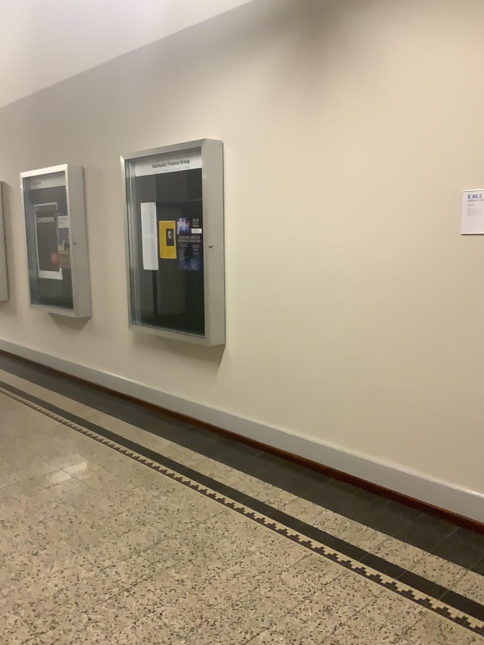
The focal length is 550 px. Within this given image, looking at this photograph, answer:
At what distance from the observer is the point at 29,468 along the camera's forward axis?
3.68 metres

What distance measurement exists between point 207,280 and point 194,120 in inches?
47.8

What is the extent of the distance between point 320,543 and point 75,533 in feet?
4.15

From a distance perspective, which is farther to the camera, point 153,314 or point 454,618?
point 153,314

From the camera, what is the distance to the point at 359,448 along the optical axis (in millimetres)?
3409

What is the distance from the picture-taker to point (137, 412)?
4789 millimetres

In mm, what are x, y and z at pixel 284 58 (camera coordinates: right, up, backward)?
(268, 1659, -3448)

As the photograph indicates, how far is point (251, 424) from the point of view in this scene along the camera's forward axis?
406cm

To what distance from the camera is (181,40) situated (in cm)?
415

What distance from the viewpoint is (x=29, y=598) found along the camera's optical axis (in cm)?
239

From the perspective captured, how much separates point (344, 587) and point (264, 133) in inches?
107

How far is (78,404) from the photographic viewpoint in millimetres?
4927

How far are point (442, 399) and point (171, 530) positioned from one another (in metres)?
1.60

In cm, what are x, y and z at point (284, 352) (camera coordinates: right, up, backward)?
(29, -21, -375)

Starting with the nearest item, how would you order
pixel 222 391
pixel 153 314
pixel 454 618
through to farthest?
1. pixel 454 618
2. pixel 222 391
3. pixel 153 314

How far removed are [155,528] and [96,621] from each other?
2.32 ft

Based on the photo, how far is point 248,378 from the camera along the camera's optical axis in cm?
404

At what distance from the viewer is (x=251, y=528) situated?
2.91m

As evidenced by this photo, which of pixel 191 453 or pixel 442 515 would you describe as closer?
pixel 442 515

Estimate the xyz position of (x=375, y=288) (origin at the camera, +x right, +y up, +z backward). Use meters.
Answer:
(0.77, 0.20, -3.19)

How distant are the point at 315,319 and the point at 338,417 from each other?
637mm

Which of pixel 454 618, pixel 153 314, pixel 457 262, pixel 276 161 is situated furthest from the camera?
pixel 153 314

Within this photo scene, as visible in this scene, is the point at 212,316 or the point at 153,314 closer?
the point at 212,316
